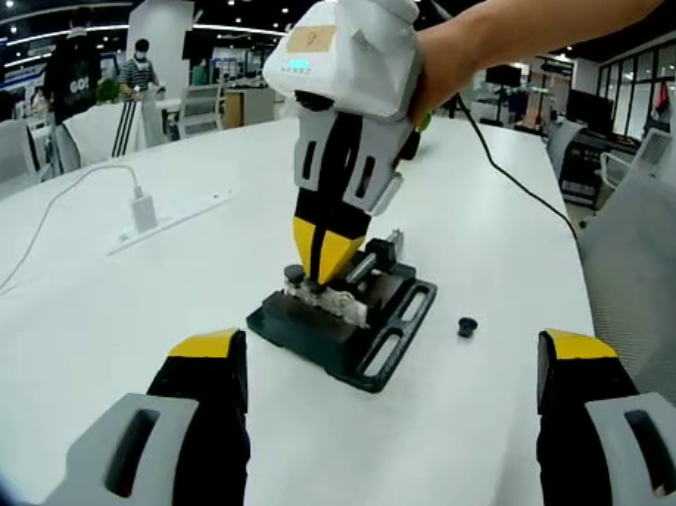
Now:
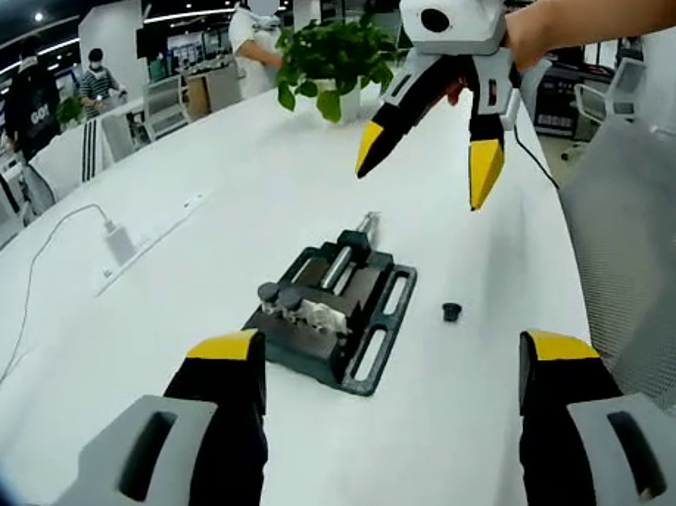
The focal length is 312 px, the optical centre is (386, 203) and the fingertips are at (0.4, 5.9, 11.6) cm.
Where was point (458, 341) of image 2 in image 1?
[471, 354]
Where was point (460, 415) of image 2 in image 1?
[466, 421]
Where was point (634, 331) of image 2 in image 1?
[642, 363]
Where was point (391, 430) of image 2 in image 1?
[395, 427]
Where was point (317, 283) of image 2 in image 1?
[341, 278]
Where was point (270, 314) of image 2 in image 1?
[290, 296]
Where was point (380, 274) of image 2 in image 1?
[403, 283]
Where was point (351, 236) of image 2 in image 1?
[379, 243]
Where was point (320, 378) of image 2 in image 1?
[328, 369]
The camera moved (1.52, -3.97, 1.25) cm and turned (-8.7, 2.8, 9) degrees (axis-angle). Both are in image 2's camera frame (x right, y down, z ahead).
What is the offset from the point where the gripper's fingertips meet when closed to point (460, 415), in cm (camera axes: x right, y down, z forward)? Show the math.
In image 1: (466, 421)
Lens distortion: large, but it mostly cancels out here
Without the rotation = (466, 421) rotated by (8.7, -2.8, -9) degrees = (470, 343)
Shift in y = 343 - 415 = -72 px
Pixels from centre = 343 - 203 = 140 px
Depth = (focal length * move down - pixels from centre * move ahead) / shift = (312 * (-3.97) - 140 * 1.25) / (-72) = (-1238.64 - 175) / (-72) = -1413.64 / (-72) = 19.6 cm
Right of the camera ~ 5.8 cm
Down from the camera ~ 16.5 cm
Offset = (right, down, depth) - fingertips = (5.8, 16.5, 19.6) - (0.4, 5.9, 11.6) = (5.4, 10.6, 8.0) cm
Would closing now pinch that exact spot? no
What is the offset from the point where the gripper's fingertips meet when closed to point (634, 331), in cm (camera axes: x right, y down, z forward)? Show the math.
In image 1: (642, 363)
Lens distortion: large, but it mostly cancels out here
Without the rotation = (642, 363) rotated by (8.7, -2.8, -9) degrees = (621, 266)
Shift in y = 266 - 331 = -65 px
Pixels from centre = 266 - 203 = 63 px
Depth = (focal length * move down - pixels from centre * move ahead) / shift = (312 * (-3.97) - 63 * 1.25) / (-65) = (-1238.64 - 78.75) / (-65) = -1317.39 / (-65) = 20.3 cm
Right of the camera ~ 23.1 cm
Down from the camera ~ 12.0 cm
Offset = (right, down, depth) - fingertips = (23.1, 12.0, 20.3) - (0.4, 5.9, 11.6) = (22.7, 6.1, 8.7) cm
Would closing now pinch that exact spot? no
